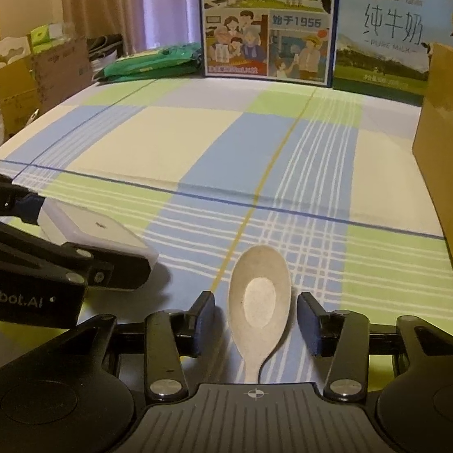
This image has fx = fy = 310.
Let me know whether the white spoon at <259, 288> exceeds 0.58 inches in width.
yes
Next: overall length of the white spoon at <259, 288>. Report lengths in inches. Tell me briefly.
2.5 inches, roughly.
